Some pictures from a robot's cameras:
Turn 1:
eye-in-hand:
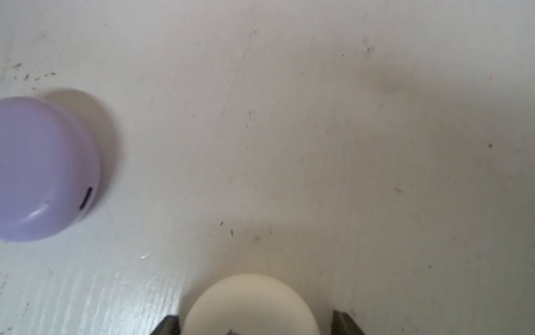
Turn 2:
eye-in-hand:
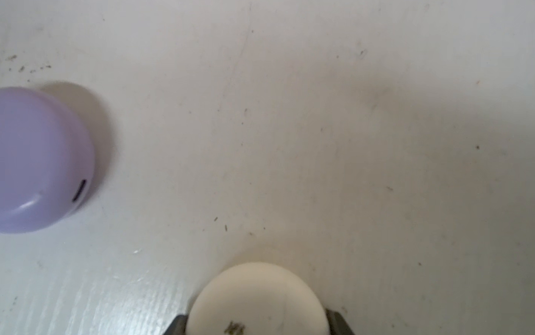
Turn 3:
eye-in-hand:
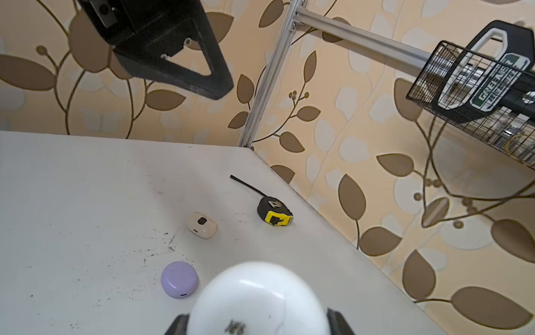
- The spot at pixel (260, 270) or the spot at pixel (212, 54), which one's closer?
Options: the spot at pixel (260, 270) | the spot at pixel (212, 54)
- the spot at pixel (260, 270)
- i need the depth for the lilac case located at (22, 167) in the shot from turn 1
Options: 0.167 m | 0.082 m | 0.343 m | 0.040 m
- 0.082 m
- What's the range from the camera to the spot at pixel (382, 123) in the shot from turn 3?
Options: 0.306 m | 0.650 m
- 0.650 m
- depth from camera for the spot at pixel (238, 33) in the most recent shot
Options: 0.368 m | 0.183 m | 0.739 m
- 0.739 m
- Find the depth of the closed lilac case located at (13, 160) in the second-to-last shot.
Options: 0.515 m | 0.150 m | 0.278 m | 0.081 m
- 0.081 m
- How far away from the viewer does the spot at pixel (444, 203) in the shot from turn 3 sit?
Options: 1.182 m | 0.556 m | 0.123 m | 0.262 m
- 0.556 m
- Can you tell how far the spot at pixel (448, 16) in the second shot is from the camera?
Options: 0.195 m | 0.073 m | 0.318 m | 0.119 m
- 0.119 m
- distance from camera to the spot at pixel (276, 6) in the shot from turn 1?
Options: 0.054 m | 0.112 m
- 0.112 m
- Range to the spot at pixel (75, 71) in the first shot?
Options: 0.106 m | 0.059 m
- 0.106 m
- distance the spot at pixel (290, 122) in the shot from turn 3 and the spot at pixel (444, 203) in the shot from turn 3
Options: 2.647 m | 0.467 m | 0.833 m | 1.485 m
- 0.467 m
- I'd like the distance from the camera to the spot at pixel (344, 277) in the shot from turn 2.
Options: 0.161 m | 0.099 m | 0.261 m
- 0.099 m
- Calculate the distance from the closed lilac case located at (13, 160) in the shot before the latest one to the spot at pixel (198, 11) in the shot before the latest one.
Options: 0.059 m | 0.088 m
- 0.088 m
